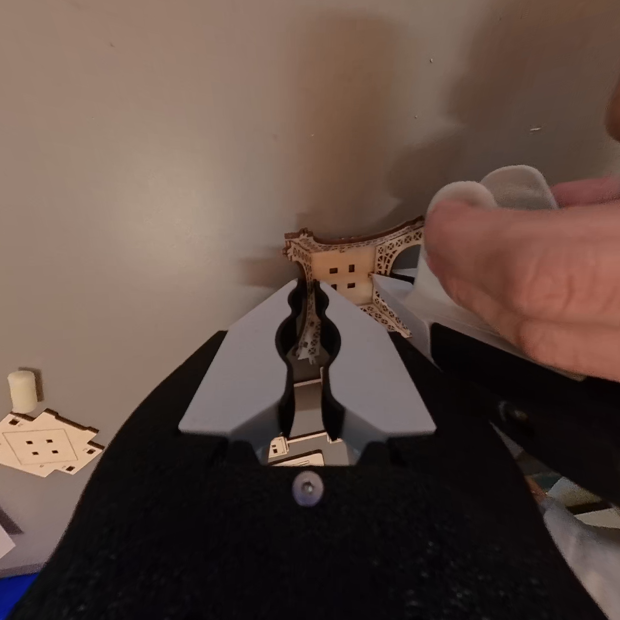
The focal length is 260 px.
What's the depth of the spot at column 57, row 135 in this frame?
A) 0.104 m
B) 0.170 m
A
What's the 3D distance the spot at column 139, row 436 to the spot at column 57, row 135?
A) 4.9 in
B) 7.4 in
A
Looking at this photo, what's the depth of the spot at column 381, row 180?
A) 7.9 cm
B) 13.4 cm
B
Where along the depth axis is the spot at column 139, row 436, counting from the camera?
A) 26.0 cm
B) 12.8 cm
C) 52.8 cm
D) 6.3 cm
D
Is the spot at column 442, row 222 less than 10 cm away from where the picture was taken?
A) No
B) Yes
B
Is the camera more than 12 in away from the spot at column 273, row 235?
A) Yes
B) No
B
